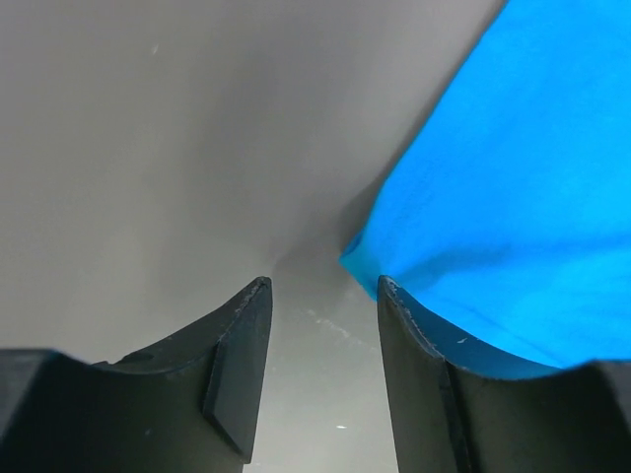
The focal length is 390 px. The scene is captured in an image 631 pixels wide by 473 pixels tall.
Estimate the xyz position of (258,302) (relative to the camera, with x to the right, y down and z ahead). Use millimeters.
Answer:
(-20, 20, 122)

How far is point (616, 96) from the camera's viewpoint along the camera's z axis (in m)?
0.168

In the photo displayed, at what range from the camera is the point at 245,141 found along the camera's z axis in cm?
14.8

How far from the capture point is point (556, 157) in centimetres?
17.1

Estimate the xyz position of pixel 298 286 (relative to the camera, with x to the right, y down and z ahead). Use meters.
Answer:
(-0.010, 0.021, 0.167)

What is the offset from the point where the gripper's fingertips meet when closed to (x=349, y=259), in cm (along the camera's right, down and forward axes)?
(1.2, -0.9, 1.7)

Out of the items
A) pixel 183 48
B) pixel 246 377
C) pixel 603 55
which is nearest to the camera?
pixel 246 377

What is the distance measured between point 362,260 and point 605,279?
129 mm

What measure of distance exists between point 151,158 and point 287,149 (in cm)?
5.1

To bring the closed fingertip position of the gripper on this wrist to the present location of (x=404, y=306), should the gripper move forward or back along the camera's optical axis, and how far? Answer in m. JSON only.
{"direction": "back", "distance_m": 0.040}

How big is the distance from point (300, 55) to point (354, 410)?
0.531 feet

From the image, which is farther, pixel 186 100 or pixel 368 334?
pixel 368 334

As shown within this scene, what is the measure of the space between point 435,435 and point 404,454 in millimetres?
34

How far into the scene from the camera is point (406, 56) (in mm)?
150

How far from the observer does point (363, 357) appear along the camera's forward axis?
182mm

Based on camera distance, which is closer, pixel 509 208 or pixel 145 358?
pixel 145 358

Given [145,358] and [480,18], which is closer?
[145,358]

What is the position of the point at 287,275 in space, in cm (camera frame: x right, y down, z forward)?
(-1.4, 1.6, 16.4)

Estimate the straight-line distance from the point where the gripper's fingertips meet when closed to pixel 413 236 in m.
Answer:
0.048

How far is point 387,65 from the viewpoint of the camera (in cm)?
15.0

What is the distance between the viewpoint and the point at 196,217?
151 millimetres

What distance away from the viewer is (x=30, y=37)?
127 millimetres

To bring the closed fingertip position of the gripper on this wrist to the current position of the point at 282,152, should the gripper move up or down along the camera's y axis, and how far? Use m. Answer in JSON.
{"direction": "up", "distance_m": 0.052}

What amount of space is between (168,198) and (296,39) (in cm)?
7.7

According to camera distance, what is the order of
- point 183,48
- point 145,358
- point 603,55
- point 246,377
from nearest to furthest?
1. point 145,358
2. point 246,377
3. point 183,48
4. point 603,55

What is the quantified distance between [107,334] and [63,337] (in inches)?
0.66

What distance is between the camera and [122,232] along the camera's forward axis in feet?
0.485
